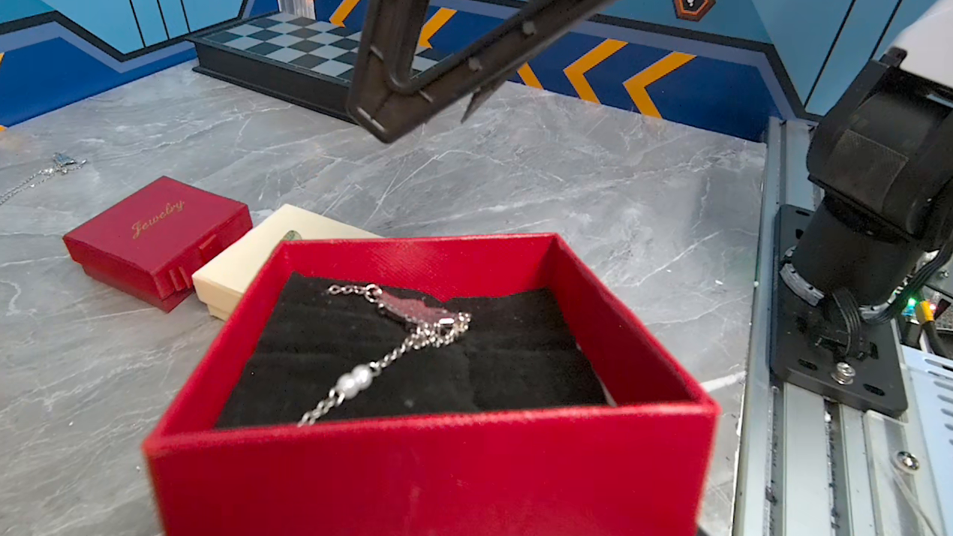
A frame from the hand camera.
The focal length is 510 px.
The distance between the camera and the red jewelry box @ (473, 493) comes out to 67 mm.
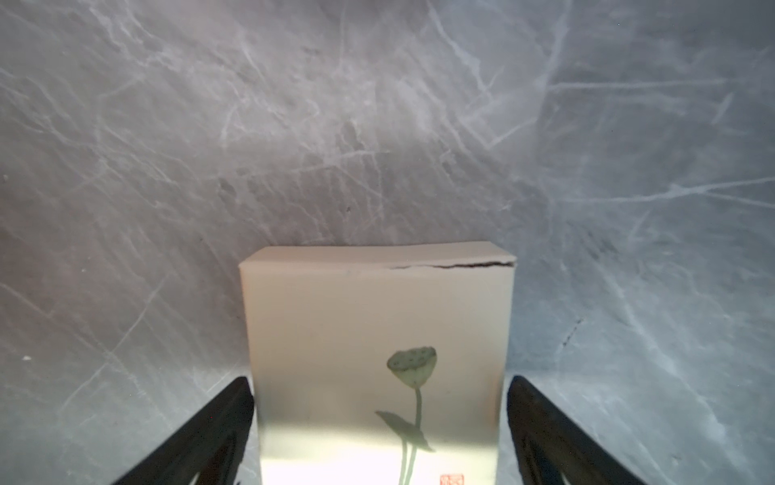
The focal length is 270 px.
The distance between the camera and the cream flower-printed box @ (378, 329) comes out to 88 mm.
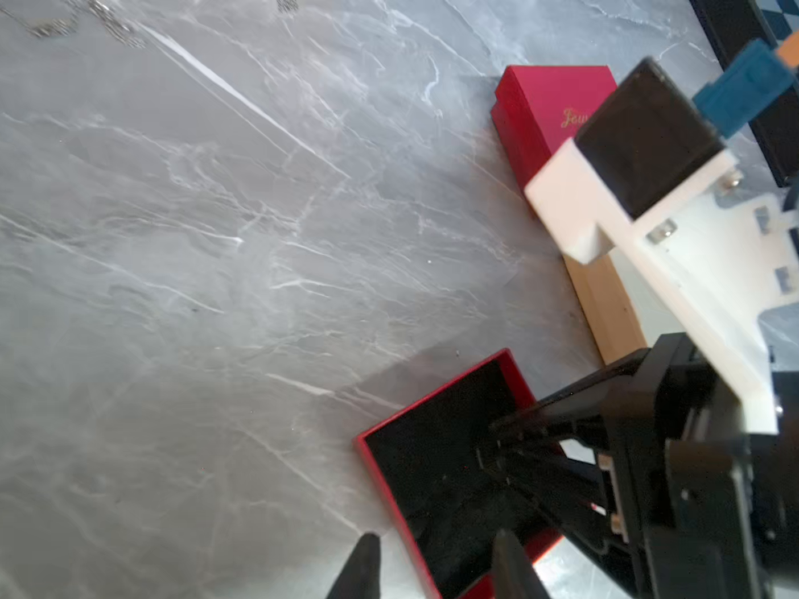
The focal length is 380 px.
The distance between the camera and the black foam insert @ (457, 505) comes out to 173 mm.
